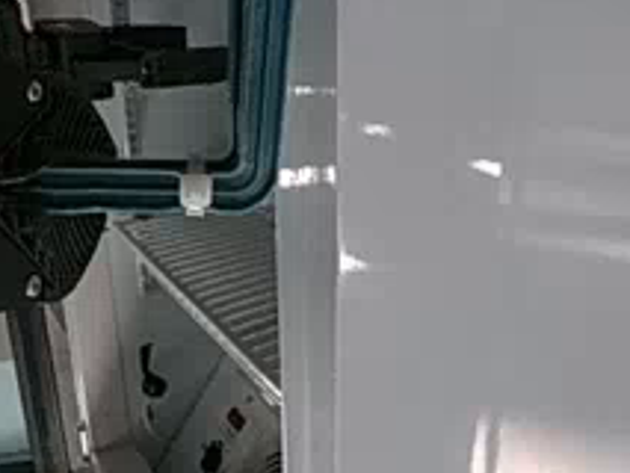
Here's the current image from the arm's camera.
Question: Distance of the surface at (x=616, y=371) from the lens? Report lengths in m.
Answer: 0.401

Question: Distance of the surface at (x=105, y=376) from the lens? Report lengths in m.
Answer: 0.783

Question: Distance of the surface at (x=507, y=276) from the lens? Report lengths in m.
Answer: 0.305

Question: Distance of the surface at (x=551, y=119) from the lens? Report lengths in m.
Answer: 0.288

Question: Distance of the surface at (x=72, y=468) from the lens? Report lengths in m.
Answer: 0.837

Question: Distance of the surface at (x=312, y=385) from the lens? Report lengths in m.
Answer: 0.267

